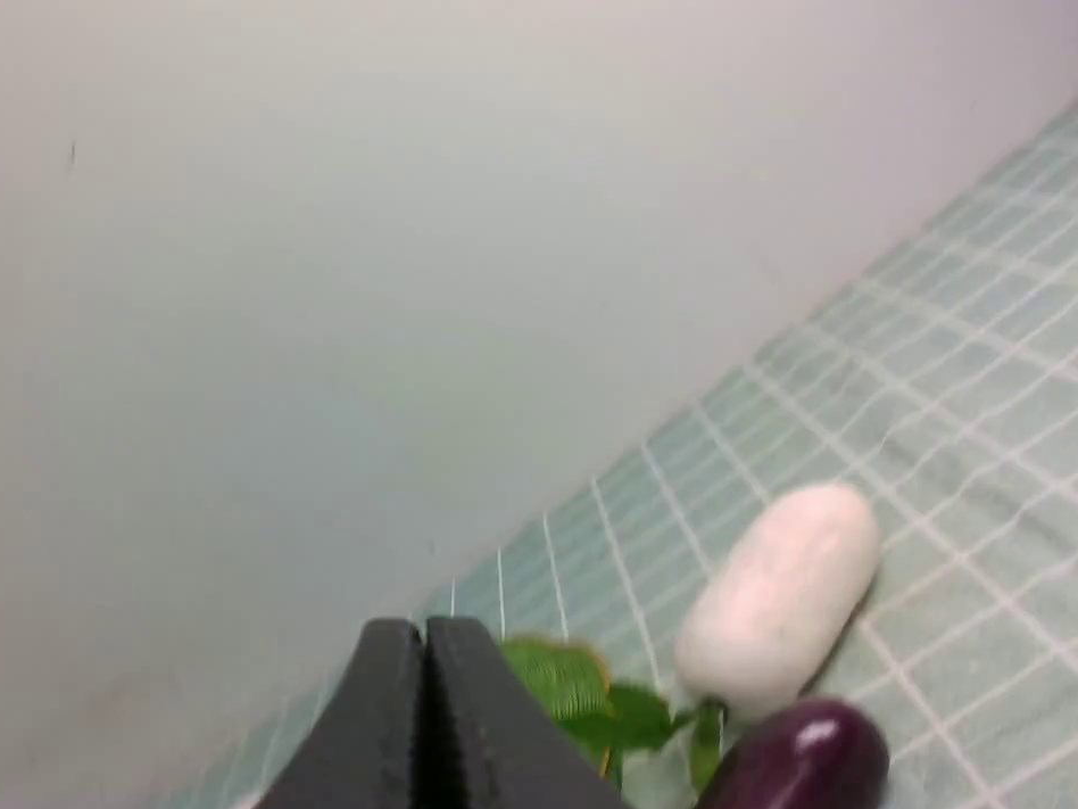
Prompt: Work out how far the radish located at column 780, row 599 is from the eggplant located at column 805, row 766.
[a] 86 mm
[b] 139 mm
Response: a

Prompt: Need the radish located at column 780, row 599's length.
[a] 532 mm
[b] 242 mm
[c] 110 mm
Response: c

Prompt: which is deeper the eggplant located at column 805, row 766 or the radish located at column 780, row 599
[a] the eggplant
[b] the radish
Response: b

